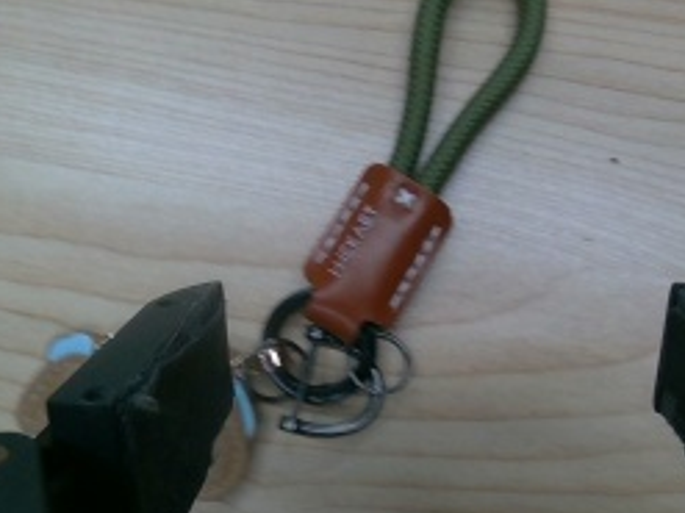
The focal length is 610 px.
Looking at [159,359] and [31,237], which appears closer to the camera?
[159,359]

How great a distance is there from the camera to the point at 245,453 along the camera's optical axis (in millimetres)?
142

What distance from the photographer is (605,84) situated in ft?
0.487

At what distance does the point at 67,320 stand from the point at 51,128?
1.96 inches

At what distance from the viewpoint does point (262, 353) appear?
142 mm

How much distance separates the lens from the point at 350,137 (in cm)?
15.4

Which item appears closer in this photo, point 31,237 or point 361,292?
point 361,292

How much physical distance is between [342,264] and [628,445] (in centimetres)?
8.1

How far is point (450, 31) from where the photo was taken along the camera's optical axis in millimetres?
155

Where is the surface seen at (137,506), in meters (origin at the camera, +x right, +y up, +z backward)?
(-0.023, -0.028, -0.068)

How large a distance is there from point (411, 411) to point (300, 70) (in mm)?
90

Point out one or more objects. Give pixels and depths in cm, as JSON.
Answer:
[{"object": "keychain", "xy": [397, 217], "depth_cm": 13.8}]

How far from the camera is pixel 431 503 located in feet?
0.462

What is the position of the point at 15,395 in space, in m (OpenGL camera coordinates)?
(-0.081, -0.035, -0.156)

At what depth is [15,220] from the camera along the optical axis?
0.161m

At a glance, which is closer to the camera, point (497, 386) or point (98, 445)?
point (98, 445)

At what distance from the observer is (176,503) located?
7.7 centimetres

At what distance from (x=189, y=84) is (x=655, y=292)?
128mm
